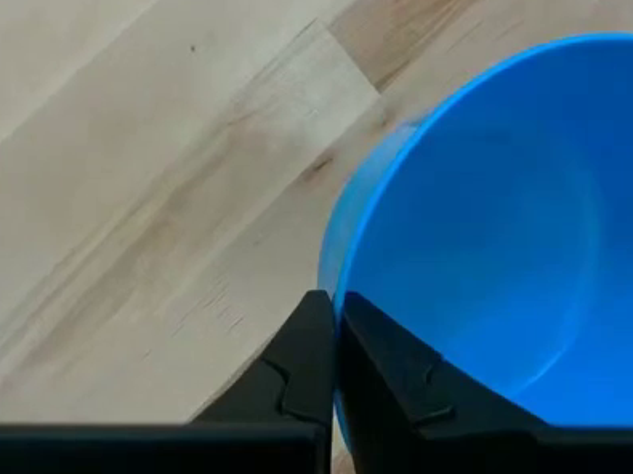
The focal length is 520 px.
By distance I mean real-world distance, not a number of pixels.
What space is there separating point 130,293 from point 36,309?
37 millimetres

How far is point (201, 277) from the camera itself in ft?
0.733

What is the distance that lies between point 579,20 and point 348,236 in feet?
0.778

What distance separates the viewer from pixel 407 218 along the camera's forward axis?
0.461 feet

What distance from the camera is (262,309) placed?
0.235m

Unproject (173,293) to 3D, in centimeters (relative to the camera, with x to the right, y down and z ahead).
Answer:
(-6.2, 2.4, 22.0)

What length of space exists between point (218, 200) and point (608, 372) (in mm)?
153

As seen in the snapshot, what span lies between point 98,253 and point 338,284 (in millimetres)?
145

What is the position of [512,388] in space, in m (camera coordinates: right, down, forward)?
(0.060, 0.047, 0.164)

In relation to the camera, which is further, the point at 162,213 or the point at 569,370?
the point at 162,213

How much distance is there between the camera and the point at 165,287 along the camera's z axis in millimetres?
219

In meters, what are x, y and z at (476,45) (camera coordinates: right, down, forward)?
(0.076, -0.092, 0.252)

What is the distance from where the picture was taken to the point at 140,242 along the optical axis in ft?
0.697

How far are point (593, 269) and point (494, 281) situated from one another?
3.3 centimetres

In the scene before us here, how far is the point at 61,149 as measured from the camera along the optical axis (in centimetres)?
19.7

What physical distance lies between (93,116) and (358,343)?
0.164 m

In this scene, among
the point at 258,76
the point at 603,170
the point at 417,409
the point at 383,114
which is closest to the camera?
the point at 417,409

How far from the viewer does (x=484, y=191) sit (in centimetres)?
14.8

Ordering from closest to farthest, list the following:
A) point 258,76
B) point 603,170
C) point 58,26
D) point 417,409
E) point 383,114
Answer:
point 417,409 < point 603,170 < point 58,26 < point 258,76 < point 383,114

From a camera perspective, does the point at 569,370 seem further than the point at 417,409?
Yes

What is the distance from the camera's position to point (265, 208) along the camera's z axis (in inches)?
8.99

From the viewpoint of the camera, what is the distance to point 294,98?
22.5 centimetres
